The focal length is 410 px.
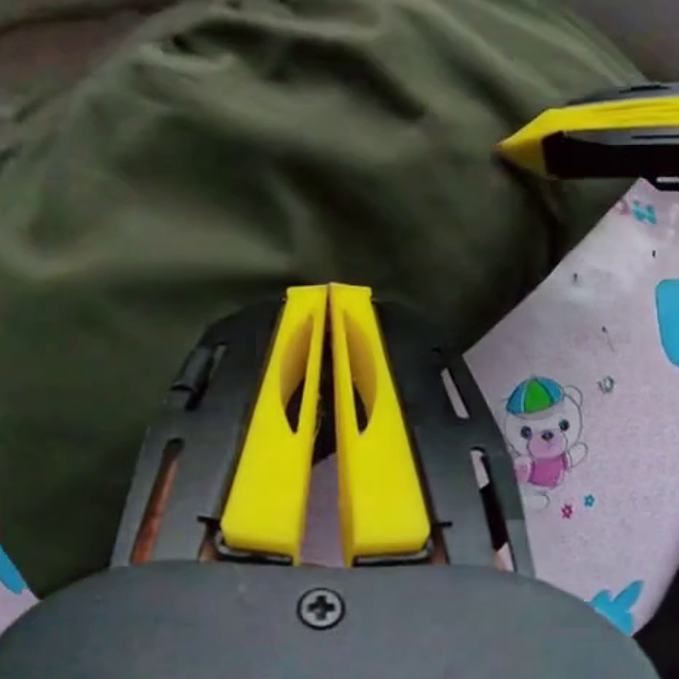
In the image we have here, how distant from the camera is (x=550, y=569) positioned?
34.5cm

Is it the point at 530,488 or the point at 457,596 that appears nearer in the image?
the point at 457,596

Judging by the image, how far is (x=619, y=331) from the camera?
396mm

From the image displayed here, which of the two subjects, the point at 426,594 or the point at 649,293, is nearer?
the point at 426,594

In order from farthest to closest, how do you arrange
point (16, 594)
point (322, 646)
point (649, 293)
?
point (649, 293)
point (16, 594)
point (322, 646)

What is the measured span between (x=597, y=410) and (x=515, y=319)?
0.13 meters

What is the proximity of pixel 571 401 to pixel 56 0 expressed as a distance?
1.02m

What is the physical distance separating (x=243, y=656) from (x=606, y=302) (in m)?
0.48

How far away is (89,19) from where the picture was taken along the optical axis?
0.50 metres

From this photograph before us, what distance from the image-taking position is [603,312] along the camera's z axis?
400 mm

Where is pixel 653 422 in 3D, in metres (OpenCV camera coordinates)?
(0.348, 0.099, 0.377)

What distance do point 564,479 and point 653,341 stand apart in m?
0.19

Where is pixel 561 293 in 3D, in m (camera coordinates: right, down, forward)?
(0.240, -0.045, 0.405)

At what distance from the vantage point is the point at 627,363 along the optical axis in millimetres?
389

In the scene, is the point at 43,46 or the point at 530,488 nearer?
the point at 530,488

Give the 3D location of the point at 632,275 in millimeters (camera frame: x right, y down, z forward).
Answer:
(347, -66, 409)

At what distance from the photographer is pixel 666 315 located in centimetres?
39.9

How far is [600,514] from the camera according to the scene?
1.175 ft

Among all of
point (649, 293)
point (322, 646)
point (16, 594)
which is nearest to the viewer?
point (322, 646)

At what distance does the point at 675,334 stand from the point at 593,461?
0.19m

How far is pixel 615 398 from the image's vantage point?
1.251 ft

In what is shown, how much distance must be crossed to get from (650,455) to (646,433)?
26mm

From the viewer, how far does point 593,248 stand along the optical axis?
41.6 cm
